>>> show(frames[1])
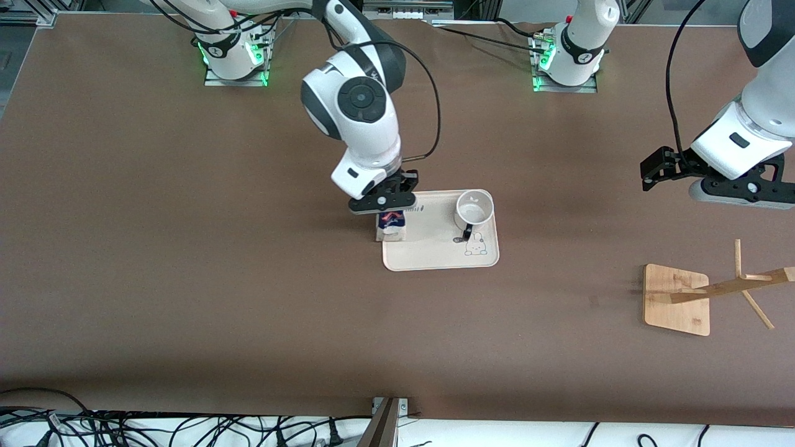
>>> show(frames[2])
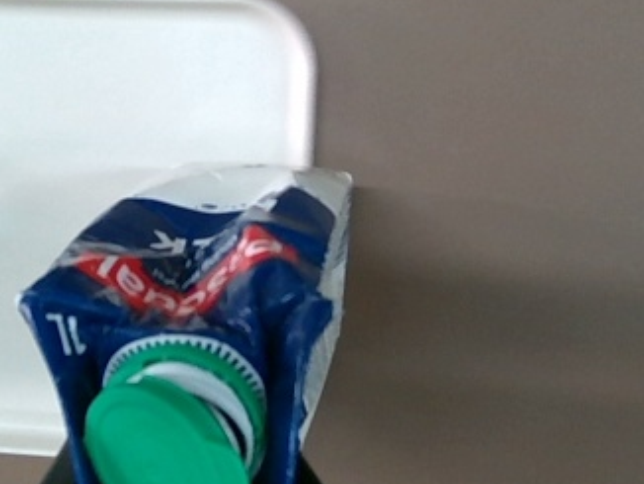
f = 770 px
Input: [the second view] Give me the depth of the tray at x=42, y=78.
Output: 34.5 cm
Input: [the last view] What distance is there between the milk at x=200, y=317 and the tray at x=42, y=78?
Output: 27.1 cm
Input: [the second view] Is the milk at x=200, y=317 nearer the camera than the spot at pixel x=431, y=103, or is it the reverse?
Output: the milk at x=200, y=317
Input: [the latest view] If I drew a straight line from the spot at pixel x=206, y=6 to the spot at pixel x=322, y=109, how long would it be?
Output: 7.1 cm
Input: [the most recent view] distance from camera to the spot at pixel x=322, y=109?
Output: 35.3 cm
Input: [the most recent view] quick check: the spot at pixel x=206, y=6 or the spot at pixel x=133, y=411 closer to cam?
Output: the spot at pixel x=133, y=411
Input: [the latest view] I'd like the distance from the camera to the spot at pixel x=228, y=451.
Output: 10.5 cm
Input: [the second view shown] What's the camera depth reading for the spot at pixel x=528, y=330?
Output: 37.4 cm
